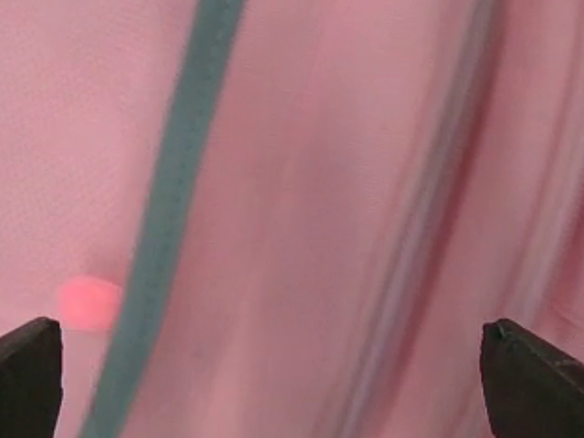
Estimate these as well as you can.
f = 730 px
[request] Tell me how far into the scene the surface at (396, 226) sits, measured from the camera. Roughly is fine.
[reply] 156 millimeters
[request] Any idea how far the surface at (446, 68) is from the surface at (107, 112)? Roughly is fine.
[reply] 79 millimeters
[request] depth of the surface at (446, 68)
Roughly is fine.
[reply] 151 millimeters
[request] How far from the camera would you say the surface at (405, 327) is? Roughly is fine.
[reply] 165 millimeters
